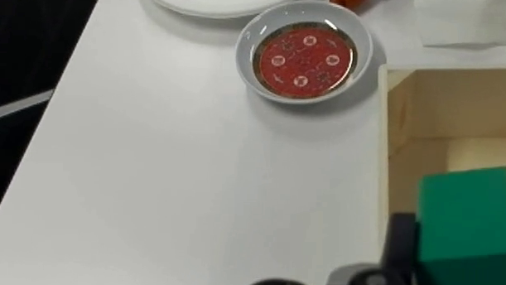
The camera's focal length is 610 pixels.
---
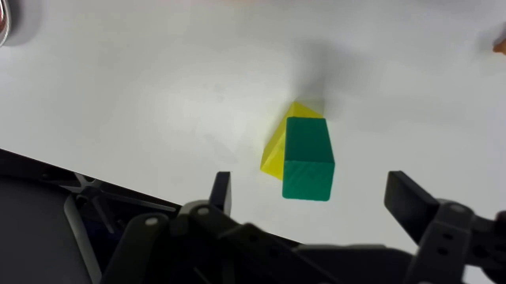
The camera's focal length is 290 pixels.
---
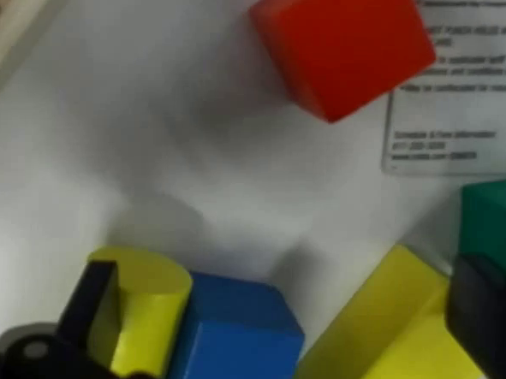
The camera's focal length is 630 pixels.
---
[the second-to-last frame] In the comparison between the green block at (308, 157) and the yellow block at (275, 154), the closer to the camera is the green block.
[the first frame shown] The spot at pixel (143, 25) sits 43.7cm from the camera.
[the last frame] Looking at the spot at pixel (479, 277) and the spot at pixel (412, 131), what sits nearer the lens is the spot at pixel (479, 277).
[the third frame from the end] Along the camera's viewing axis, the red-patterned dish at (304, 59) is 39.1cm out.
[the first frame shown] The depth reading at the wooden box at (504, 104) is 30.9cm.
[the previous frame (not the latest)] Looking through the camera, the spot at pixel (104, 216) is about 127.4cm away.
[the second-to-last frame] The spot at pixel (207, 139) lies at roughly 27.4cm from the camera.
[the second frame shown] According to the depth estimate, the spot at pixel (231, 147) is 27.6cm from the camera.
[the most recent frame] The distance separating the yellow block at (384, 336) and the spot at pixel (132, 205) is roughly 7.8cm.
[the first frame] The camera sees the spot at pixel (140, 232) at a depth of 34.4cm.
